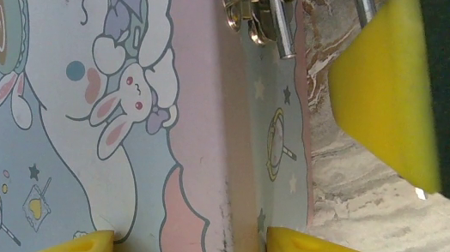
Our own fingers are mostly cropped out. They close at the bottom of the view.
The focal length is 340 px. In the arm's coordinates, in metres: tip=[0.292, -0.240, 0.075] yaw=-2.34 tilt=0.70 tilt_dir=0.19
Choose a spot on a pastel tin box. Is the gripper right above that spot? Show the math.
Pastel tin box: pixel (115, 108)
Where the gripper would land: (191, 248)
Offset right in the picture ≈ -0.014 m
Offset up in the picture ≈ 0.038 m
Picture right, in the arm's axes = (cos(yaw), sin(yaw)) = (cos(-2.34), sin(-2.34)) = (-0.696, -0.718)
Picture up, in the arm's axes = (-sin(yaw), cos(yaw)) = (0.718, -0.696)
Move = offset right × picture right + offset up × picture up = -0.014 × (-0.696, -0.718) + 0.038 × (0.718, -0.696) = (0.037, -0.016) m
Goal = tip + move = (0.292, -0.240) + (0.037, -0.016) = (0.329, -0.256) m
Length of the move = √(0.037² + (-0.016)²) = 0.040 m
Lined up (within 0.02 m)? 0.040 ≥ 0.02, so no
